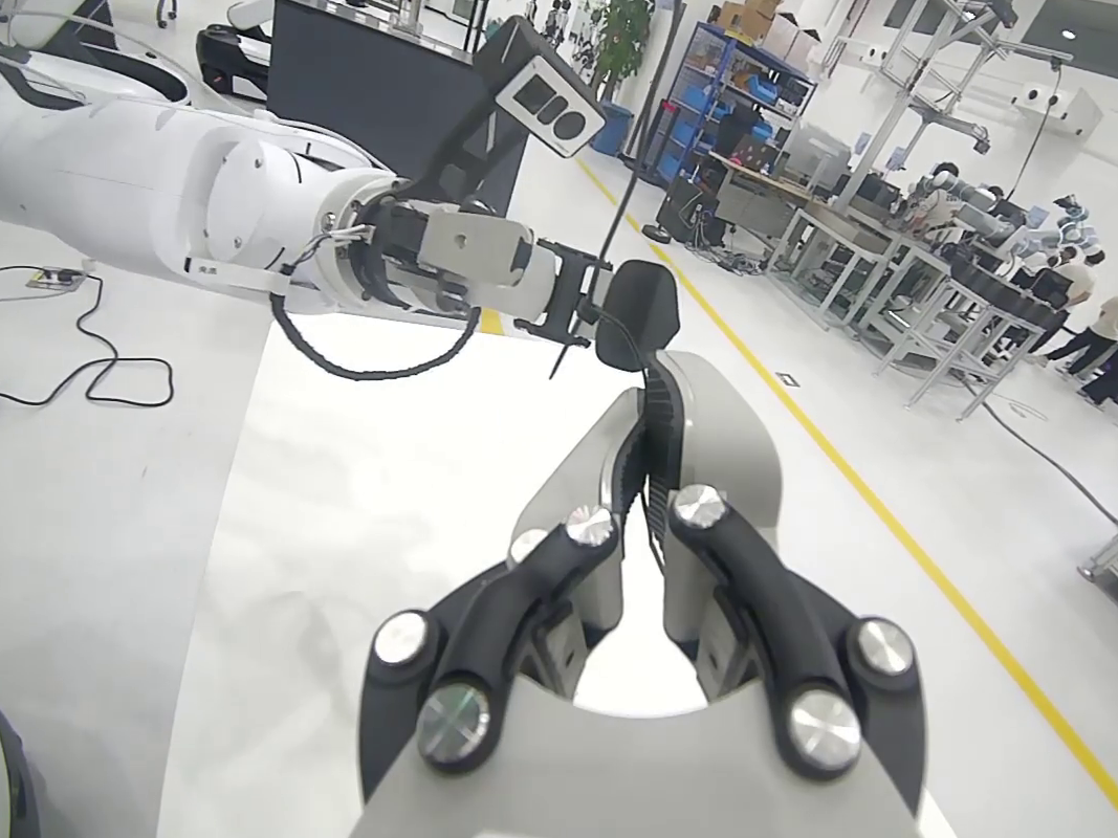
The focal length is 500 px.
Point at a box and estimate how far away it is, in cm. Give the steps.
Position in the image: (744, 22)
Edges: (721, 11), (767, 33)
Size in the image = sqrt((767 - 721)**2 + (33 - 11)**2) = 51 px
Real size ~ 47.6 cm
Depth = focal length * real size / size in the image = 500 * 47.6 / 51 = 466.7 cm
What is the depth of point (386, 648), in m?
0.068
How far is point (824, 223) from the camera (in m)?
4.289
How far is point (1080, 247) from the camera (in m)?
3.708
